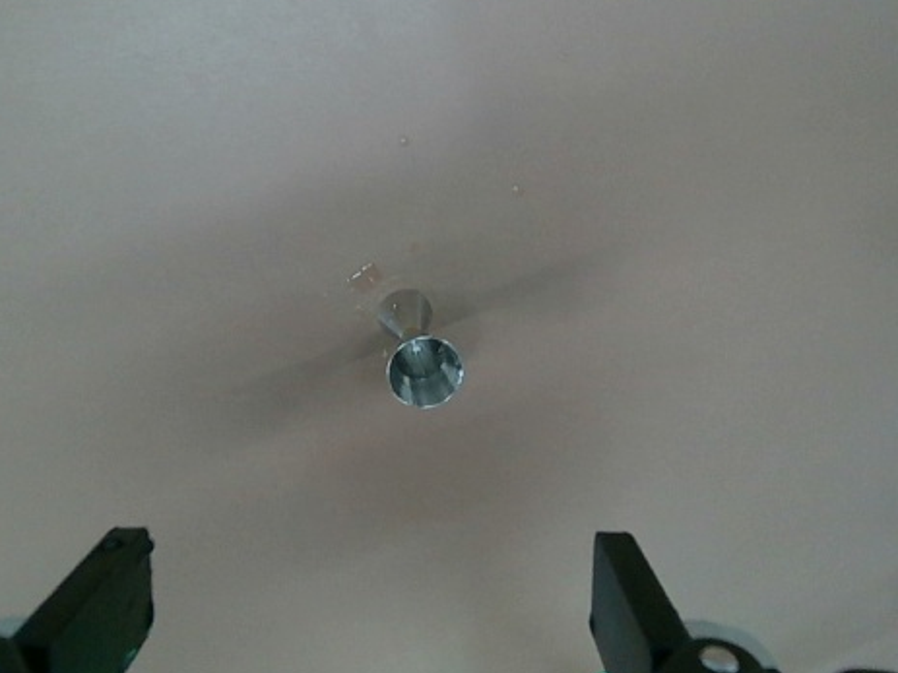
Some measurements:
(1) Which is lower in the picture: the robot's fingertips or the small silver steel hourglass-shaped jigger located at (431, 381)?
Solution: In the picture, the robot's fingertips appear lower than the small silver steel hourglass-shaped jigger located at (431, 381).
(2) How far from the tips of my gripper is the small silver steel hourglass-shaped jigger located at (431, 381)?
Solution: The small silver steel hourglass-shaped jigger located at (431, 381) is 0.410 meters away.
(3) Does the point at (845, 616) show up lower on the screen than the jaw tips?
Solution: Yes.
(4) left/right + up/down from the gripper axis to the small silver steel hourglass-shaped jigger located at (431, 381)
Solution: In the gripper's frame, pointing the fingers straight at the small silver steel hourglass-shaped jigger located at (431, 381) calls for a shift of 0.015 meters right and 0.067 meters down.
